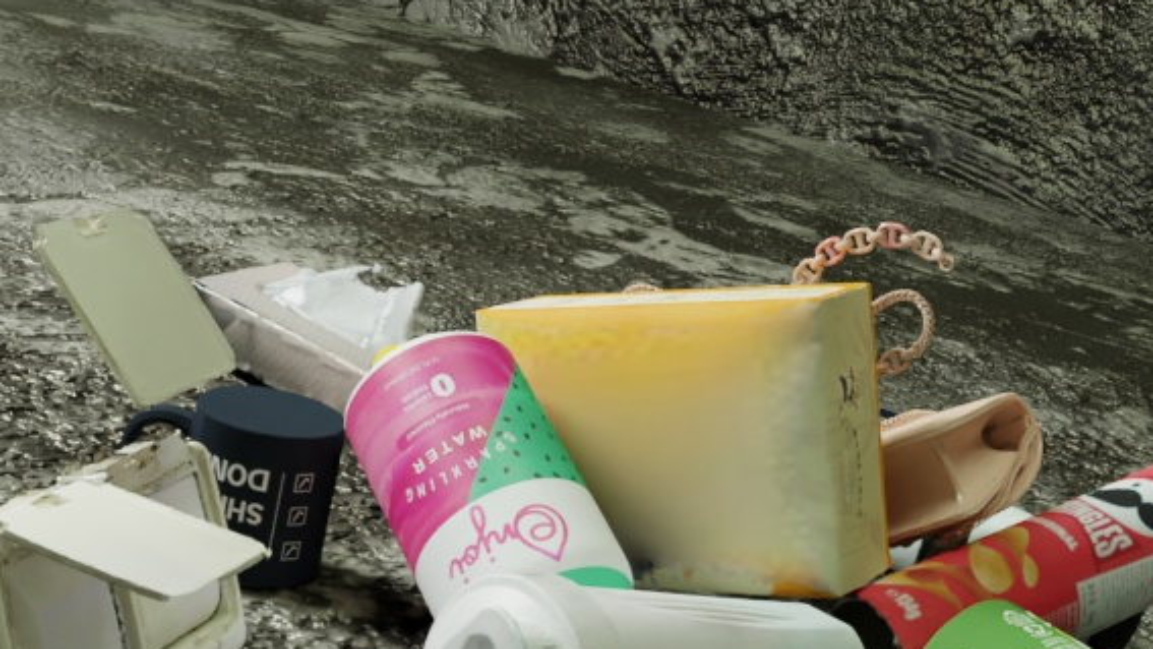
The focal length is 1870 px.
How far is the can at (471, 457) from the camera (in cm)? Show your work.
Edges: (460, 331), (588, 587)
Physical size ≈ 13.1 cm
Size in pixels = sqrt((588 - 460)^2 + (587 - 331)^2) = 286 px
Distance = focal length * physical size / size in pixels = 1870 * 13.1 / 286 = 85.7 cm
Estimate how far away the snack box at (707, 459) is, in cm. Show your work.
Edges: (475, 325), (874, 325)
Physical size ≈ 19.7 cm
Size in pixels = 874 - 475 = 399 px
Distance = focal length * physical size / size in pixels = 1870 * 19.7 / 399 = 92.3 cm
